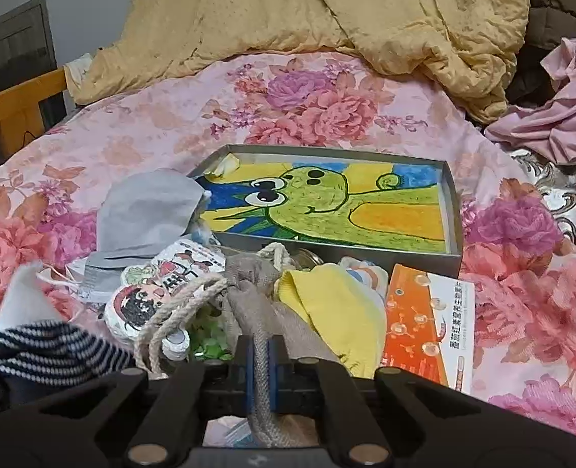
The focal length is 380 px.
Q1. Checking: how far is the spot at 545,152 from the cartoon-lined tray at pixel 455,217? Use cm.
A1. 23 cm

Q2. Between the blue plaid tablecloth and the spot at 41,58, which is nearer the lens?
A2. not in frame

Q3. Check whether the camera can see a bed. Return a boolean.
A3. true

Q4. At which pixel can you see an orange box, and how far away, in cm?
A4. 427,323, 27 cm

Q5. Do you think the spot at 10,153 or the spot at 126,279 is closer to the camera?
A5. the spot at 126,279

